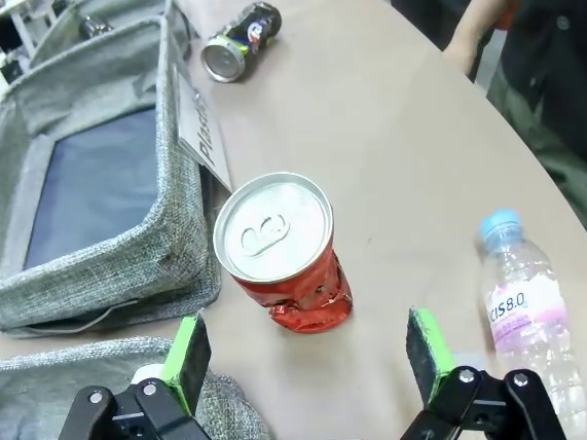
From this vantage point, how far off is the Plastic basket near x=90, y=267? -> Roughly 7.5 inches from the viewpoint.
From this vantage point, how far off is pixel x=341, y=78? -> Roughly 16.6 inches from the viewpoint.
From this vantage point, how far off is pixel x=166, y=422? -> Roughly 3.3 inches from the viewpoint.
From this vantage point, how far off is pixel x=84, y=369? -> Roughly 7.0 inches from the viewpoint.
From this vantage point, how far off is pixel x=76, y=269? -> Roughly 7.5 inches from the viewpoint.
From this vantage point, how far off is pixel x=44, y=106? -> Roughly 14.4 inches from the viewpoint.
